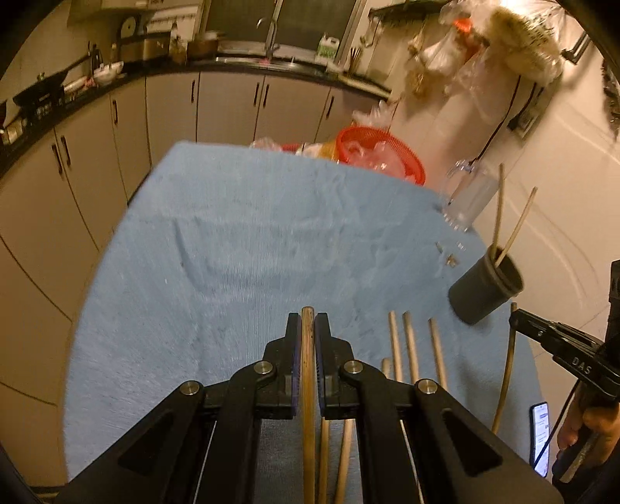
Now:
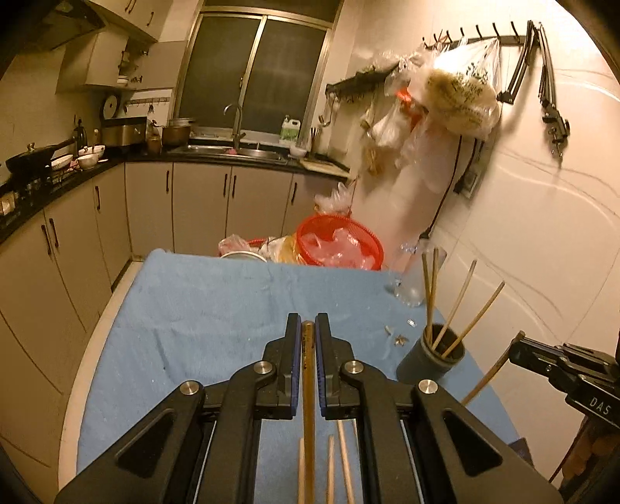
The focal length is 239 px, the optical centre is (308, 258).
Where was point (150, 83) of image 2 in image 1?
[173, 3]
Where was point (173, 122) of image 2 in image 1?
[200, 35]
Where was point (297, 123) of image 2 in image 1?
[335, 42]
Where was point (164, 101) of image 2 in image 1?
[190, 17]
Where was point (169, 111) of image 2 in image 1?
[195, 26]
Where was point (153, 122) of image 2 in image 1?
[177, 38]
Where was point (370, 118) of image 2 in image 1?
[418, 44]
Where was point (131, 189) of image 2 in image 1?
[152, 101]
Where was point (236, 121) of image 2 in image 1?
[269, 35]
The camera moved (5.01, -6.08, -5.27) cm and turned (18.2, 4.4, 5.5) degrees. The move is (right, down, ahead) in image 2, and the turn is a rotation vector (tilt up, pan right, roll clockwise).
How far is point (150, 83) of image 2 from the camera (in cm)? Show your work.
Match in image 1: (173, 3)
Lens distortion: too large to triangulate
Depth ≈ 116.1 cm
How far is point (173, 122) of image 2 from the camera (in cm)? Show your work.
Match in image 1: (200, 35)
Lens distortion: too large to triangulate
Depth ≈ 128.7 cm
